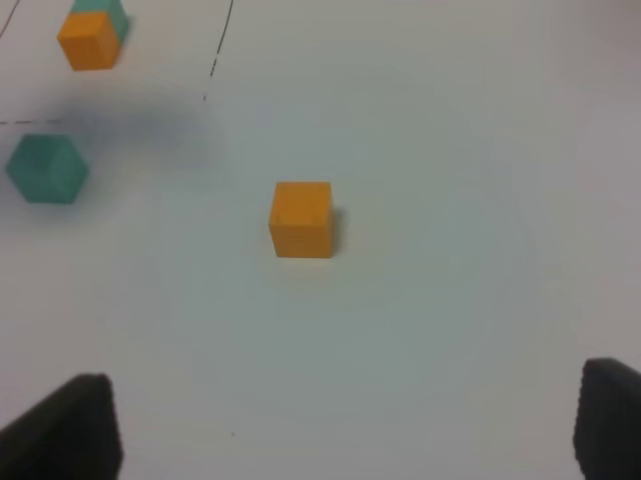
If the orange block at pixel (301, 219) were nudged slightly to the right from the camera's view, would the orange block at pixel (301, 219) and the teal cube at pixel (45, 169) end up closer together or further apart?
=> Further apart
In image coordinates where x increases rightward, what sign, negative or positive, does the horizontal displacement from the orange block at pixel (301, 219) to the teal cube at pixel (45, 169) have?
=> Negative
